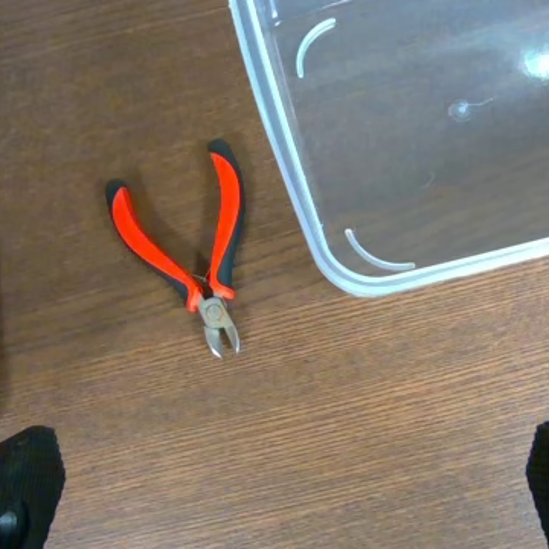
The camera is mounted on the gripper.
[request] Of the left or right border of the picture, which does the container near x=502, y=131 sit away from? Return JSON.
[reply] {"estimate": "left"}
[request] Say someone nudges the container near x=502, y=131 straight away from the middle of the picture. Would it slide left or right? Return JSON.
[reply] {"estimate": "right"}
